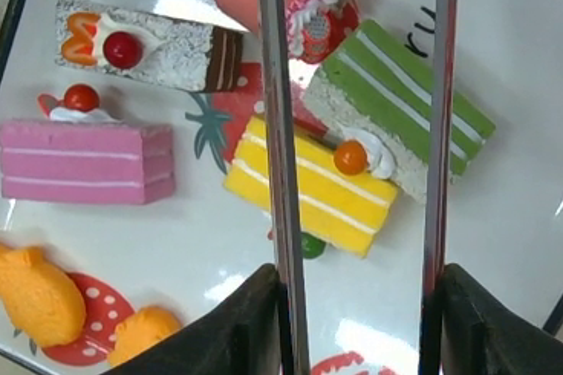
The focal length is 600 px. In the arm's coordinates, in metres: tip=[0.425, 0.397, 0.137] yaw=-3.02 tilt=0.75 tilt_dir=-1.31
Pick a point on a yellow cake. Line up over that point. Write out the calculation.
Yellow cake: pixel (343, 207)
Where the gripper would land: (392, 216)
Error right in the image: about -0.019 m
Error up in the image: about 0.004 m
Image right, in the arm's axes = (cos(yaw), sin(yaw)) = (cos(-3.02), sin(-3.02)) = (-0.993, -0.121)
Image up, in the arm's axes = (-sin(yaw), cos(yaw)) = (0.121, -0.993)
Move = error right * image right + error up * image up = -0.019 * (-0.993, -0.121) + 0.004 * (0.121, -0.993) = (0.019, -0.002) m
Goal = tip + move = (0.425, 0.397) + (0.019, -0.002) = (0.444, 0.395) m
Distance to move = sqrt(0.019^2 + (-0.002)^2) = 0.019 m
Lined up already (within 0.02 m)? 0.019 < 0.02, so yes
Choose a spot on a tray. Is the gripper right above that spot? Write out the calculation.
Tray: pixel (546, 196)
Where the gripper would land: (392, 216)
Error right in the image: about 0.062 m
Error up in the image: about 0.006 m
Image right, in the arm's axes = (cos(yaw), sin(yaw)) = (cos(-3.02), sin(-3.02)) = (-0.993, -0.121)
Image up, in the arm's axes = (-sin(yaw), cos(yaw)) = (0.121, -0.993)
Move = error right * image right + error up * image up = 0.062 * (-0.993, -0.121) + 0.006 * (0.121, -0.993) = (-0.061, -0.013) m
Goal = tip + move = (0.425, 0.397) + (-0.061, -0.013) = (0.364, 0.384) m
Distance to move = sqrt((-0.061)^2 + (-0.013)^2) = 0.062 m
Lined up (within 0.02 m)? 0.062 >= 0.02, so no
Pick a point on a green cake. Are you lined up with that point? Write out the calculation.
Green cake: pixel (374, 88)
Where the gripper would land: (392, 216)
Error right in the image: about -0.005 m
Error up in the image: about 0.049 m
Image right, in the arm's axes = (cos(yaw), sin(yaw)) = (cos(-3.02), sin(-3.02)) = (-0.993, -0.121)
Image up, in the arm's axes = (-sin(yaw), cos(yaw)) = (0.121, -0.993)
Move = error right * image right + error up * image up = -0.005 * (-0.993, -0.121) + 0.049 * (0.121, -0.993) = (0.011, -0.048) m
Goal = tip + move = (0.425, 0.397) + (0.011, -0.048) = (0.436, 0.349) m
Distance to move = sqrt(0.011^2 + (-0.048)^2) = 0.049 m
Lined up (within 0.02 m)? 0.049 >= 0.02, so no
